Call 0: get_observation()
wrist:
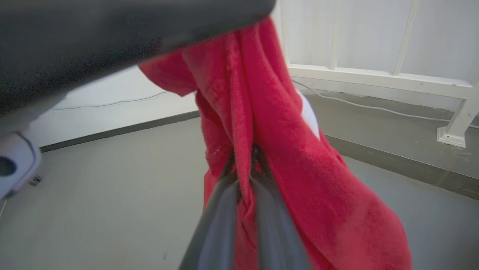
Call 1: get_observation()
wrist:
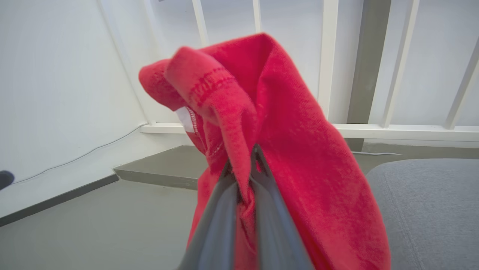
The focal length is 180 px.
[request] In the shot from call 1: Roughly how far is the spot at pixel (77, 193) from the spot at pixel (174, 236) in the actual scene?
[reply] 66.6 centimetres
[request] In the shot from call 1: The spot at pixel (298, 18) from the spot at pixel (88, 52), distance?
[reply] 87.4 centimetres
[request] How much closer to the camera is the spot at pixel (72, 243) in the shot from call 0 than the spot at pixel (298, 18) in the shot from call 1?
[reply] 14.6 centimetres
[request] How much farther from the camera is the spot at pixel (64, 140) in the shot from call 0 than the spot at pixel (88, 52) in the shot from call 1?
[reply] 34.0 centimetres
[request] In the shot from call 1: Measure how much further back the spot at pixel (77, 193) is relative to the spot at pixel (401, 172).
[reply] 57.7 centimetres
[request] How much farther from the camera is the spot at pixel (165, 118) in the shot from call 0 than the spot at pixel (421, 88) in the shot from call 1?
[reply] 40.4 centimetres
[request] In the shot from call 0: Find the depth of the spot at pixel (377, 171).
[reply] 59.8 centimetres
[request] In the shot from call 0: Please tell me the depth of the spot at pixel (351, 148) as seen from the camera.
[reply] 64.2 centimetres
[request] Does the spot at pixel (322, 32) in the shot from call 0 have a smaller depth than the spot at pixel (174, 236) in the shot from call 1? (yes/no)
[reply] no
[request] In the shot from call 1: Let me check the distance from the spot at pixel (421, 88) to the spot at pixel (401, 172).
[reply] 58.7 centimetres
